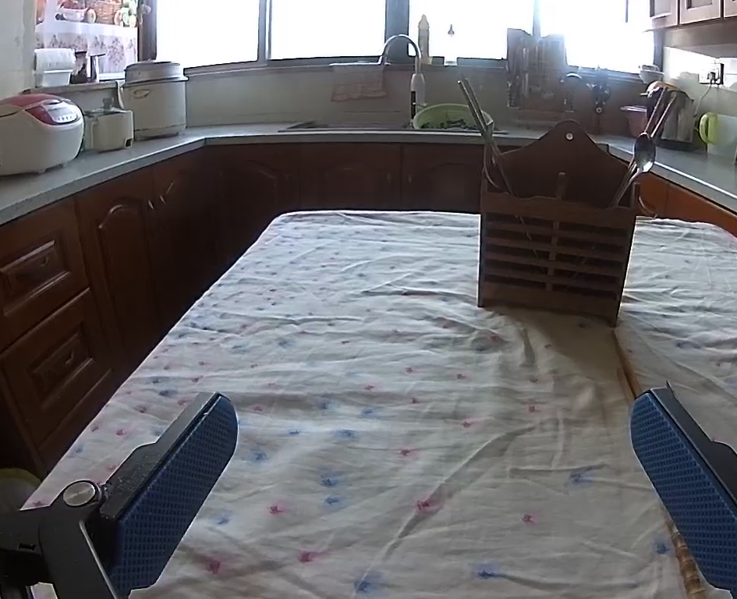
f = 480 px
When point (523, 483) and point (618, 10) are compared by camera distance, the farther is point (618, 10).
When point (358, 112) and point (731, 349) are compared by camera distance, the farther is point (358, 112).
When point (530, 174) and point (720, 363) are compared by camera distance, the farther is point (530, 174).
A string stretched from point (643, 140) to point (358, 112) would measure one thousand seven hundred eighty millimetres.
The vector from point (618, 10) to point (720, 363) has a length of two thousand one hundred twenty-seven millimetres.
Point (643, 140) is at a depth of three hundred ninety-one millimetres.
